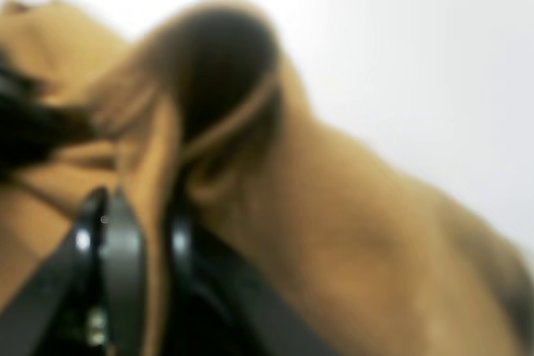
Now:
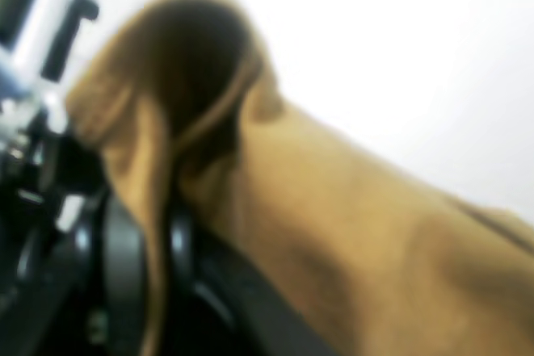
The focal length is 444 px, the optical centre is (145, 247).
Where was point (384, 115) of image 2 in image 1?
[135, 2]
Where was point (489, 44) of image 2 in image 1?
out of view
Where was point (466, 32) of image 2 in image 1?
out of view
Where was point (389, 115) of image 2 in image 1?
[139, 2]
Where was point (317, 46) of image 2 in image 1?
out of view
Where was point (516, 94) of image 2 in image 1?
out of view
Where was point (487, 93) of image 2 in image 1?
out of view
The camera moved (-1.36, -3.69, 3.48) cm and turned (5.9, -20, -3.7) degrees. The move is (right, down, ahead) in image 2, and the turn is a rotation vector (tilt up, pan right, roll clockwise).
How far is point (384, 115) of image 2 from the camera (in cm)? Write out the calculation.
Same point in image 1: (135, 2)
Lens distortion: small
Corrected for the turn = (135, 2) rotated by (-5.9, 20, 3.7) degrees = (307, 51)
Shift in x = 307 − 384 = -77 px
Pixels from centre = 307 − 145 = 162 px
Depth = (focal length × move right − pixels from centre × move ahead) ÷ shift = (444 × (-1.36) − 162 × 3.48) ÷ (-77) = (-603.84 − 563.76) ÷ (-77) = -1167.6 ÷ (-77) = 15.2 cm
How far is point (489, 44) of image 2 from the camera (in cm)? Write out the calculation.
Same point in image 1: out of view, so can't triangulate
Depth by eye ≈ 13.5 cm
